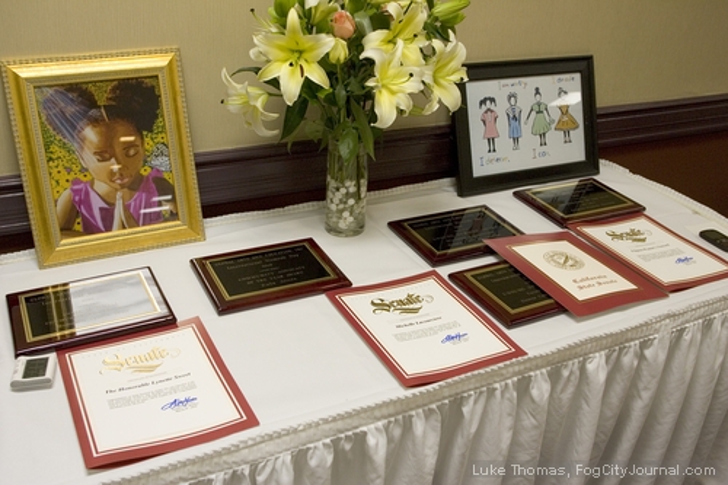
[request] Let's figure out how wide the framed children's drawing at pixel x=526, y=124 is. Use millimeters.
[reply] approx. 373 mm
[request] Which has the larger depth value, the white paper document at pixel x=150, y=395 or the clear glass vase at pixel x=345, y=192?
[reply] the clear glass vase
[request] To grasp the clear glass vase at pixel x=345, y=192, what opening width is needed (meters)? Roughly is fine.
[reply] approx. 0.08 m
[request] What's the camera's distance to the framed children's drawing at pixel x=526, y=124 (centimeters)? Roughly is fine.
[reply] approx. 260 cm
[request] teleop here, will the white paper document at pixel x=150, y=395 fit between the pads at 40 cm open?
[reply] yes
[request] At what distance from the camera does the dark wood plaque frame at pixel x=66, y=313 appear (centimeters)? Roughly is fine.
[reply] approx. 197 cm
